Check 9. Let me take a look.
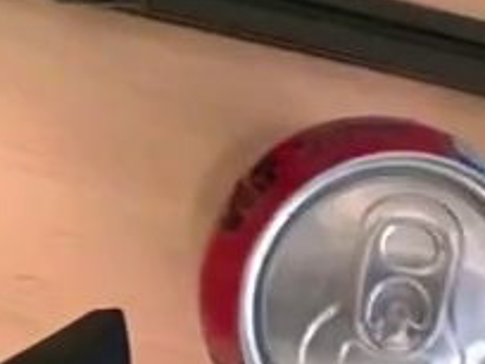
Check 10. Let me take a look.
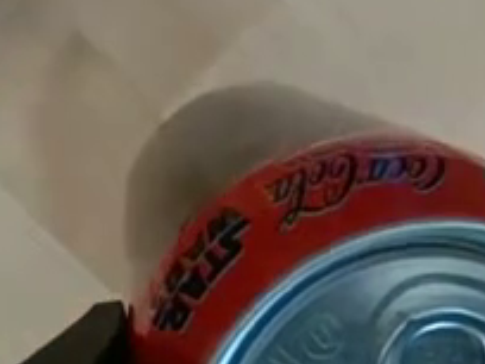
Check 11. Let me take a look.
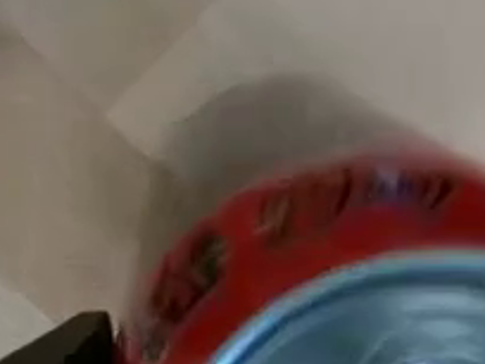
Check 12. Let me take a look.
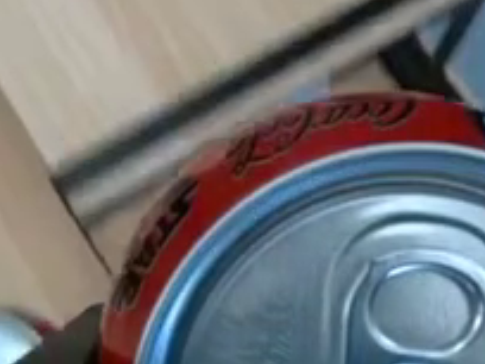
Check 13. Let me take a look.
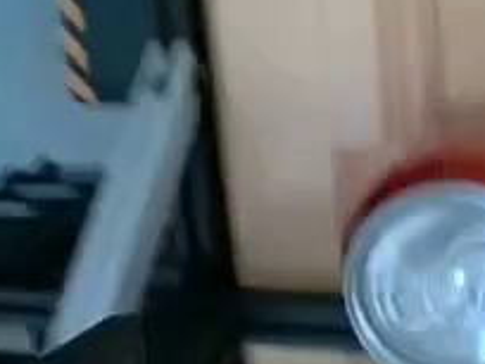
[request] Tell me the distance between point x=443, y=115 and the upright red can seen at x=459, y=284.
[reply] ~12.7cm
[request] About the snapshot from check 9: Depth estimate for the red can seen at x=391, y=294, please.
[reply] ~12.8cm
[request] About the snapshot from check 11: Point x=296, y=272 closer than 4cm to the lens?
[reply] no
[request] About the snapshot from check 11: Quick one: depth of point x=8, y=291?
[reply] ~20.0cm
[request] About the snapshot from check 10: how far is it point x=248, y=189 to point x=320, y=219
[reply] ~1.3cm
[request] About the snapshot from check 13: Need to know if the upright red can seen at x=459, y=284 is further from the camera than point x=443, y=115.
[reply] no
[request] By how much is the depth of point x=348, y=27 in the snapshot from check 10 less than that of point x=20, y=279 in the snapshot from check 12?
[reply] 20.9cm
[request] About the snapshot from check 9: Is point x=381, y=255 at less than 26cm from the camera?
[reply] yes
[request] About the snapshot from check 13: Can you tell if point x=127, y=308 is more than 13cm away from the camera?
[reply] yes
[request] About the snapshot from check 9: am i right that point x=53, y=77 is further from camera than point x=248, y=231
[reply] yes
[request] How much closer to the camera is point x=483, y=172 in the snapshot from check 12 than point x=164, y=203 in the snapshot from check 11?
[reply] 12.5cm
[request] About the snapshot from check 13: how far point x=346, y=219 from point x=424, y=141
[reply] ~4.8cm
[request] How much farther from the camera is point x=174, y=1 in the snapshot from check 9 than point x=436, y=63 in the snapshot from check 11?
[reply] 3.2cm
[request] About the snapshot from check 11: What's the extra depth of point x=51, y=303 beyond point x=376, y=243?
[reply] ~12.2cm
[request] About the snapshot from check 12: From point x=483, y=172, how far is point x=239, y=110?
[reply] ~21.0cm
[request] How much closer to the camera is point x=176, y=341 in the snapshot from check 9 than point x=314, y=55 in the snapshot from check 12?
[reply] 4.4cm
